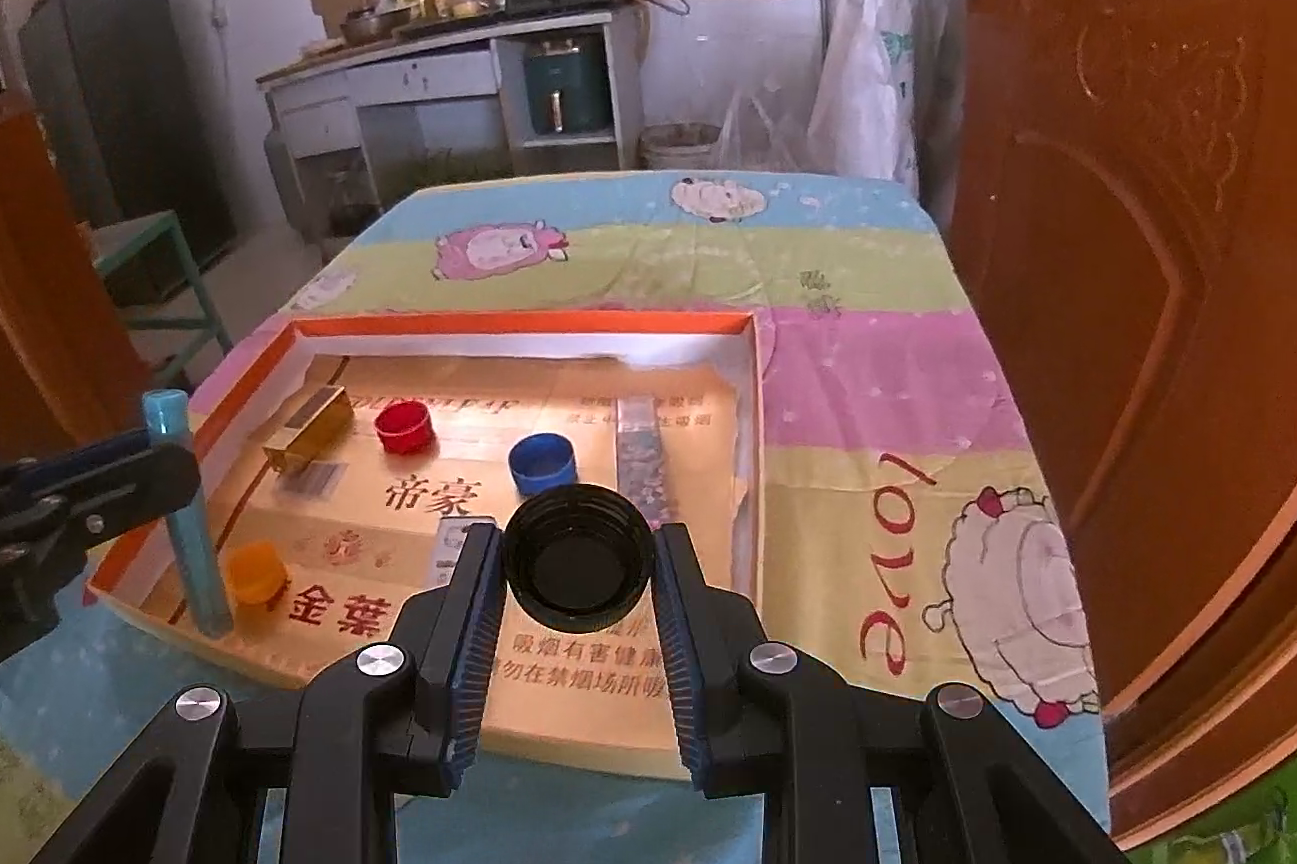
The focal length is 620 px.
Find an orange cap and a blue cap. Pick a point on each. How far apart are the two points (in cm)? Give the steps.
Orange cap: pixel (252, 570), depth: about 24.8 cm
Blue cap: pixel (541, 462), depth: about 28.5 cm
Offset in the image plane: about 14.3 cm
Depth offset = 28.5 - 24.8 = 3.7 cm
Straight-line distance = sqrt(offset in the image plane^2 + depth offset^2) = sqrt(14.3^2 + 3.7^2) = 14.8 cm
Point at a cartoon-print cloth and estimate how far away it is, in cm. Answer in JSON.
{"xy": [919, 565], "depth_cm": 22.1}
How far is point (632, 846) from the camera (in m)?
0.15
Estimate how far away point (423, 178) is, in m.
2.01
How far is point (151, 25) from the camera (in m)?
1.83
